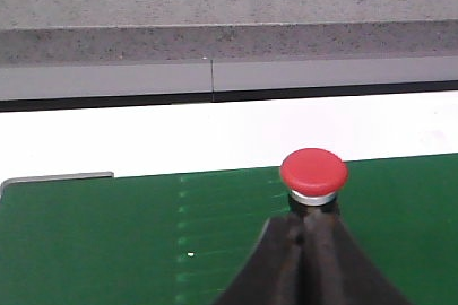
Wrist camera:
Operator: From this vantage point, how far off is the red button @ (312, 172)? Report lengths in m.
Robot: The red button @ (312, 172) sits about 0.346 meters away.
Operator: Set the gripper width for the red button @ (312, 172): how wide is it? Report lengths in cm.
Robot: 4.3 centimeters, roughly.
